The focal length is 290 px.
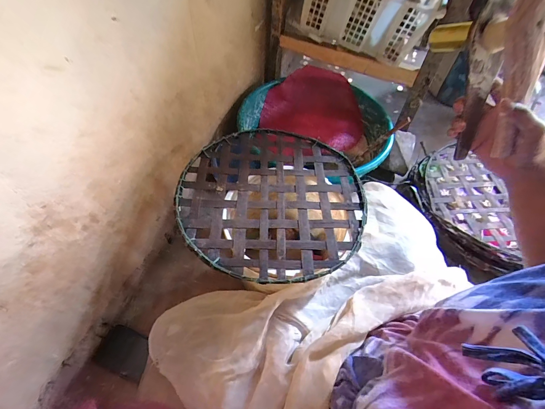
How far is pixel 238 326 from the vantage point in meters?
0.481

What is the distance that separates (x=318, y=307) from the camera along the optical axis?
54.5 cm

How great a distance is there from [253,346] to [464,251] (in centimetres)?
56.1

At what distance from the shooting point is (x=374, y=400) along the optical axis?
0.883 ft

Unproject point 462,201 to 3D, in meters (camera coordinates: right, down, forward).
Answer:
(0.509, -0.008, 0.776)

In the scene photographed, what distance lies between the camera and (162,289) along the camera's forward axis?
2.255 feet

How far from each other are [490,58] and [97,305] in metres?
0.766

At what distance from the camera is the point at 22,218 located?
0.389 metres

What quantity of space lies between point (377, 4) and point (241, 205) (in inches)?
23.09

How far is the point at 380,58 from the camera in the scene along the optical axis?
817 millimetres

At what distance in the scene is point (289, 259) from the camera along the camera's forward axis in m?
0.478

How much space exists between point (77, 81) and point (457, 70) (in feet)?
3.886

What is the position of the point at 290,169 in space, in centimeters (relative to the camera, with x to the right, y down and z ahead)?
(3.8, -7.3, 60.1)

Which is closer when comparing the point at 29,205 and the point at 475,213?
the point at 29,205

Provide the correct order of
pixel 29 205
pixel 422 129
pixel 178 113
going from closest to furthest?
1. pixel 29 205
2. pixel 178 113
3. pixel 422 129

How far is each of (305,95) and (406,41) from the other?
309 millimetres

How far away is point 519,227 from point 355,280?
0.279m

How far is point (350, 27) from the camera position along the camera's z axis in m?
0.768

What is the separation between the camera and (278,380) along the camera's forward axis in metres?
0.434

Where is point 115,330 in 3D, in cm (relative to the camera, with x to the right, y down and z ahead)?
(-34.4, 27.6, 63.3)

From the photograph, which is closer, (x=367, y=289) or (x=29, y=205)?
(x=29, y=205)

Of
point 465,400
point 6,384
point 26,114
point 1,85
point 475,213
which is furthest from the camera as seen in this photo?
point 475,213

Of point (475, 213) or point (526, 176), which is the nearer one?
point (526, 176)
